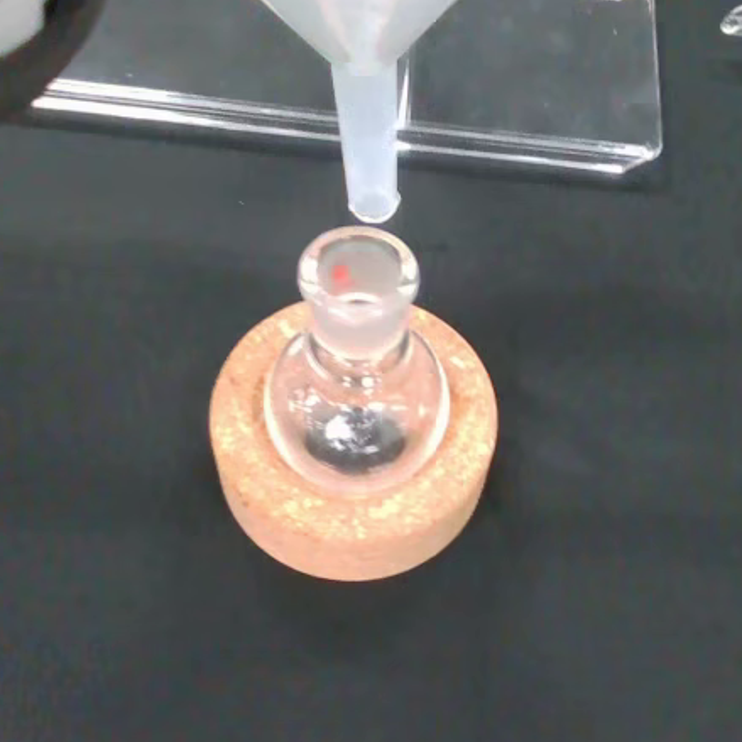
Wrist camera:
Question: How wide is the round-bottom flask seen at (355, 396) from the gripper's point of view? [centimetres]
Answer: 4.2 centimetres

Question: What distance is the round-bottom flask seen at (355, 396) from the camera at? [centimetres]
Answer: 25.6 centimetres

